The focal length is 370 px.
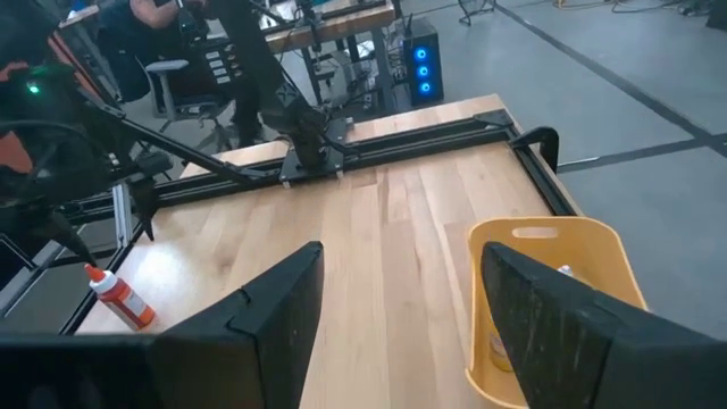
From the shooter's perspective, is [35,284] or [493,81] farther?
[493,81]

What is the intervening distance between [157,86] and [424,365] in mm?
2310

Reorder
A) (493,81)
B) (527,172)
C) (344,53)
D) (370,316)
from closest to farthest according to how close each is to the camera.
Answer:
(370,316)
(527,172)
(493,81)
(344,53)

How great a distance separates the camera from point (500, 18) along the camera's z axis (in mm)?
4383

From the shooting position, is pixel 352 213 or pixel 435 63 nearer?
pixel 352 213

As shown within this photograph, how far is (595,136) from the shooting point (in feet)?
7.101

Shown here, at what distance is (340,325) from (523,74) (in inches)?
126.73

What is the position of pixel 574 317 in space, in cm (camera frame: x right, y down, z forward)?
(3.8, 2.0, 6.5)

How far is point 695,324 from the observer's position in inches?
47.04

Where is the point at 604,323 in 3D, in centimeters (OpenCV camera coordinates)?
(4.1, 2.0, 6.2)

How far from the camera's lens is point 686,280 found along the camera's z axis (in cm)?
132.7

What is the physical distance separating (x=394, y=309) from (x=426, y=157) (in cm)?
34.2

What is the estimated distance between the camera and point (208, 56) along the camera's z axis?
6.713 feet

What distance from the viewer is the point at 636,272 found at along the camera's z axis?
1.397 metres

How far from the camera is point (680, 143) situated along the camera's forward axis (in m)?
1.944

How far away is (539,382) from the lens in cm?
7.6

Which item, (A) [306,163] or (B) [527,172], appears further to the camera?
(A) [306,163]

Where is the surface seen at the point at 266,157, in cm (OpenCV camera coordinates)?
(-21.2, -10.3, 82.9)

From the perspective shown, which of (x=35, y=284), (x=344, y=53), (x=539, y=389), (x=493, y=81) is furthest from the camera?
(x=344, y=53)

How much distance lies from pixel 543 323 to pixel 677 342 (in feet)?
0.070

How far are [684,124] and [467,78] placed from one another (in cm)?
162.8

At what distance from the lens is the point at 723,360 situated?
4.1cm

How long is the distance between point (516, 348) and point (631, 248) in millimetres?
1775
